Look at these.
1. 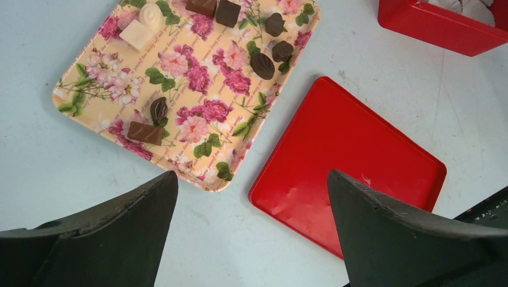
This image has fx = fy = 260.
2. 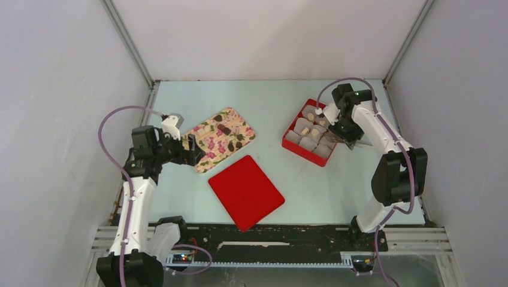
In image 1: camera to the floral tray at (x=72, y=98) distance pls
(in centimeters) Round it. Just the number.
28

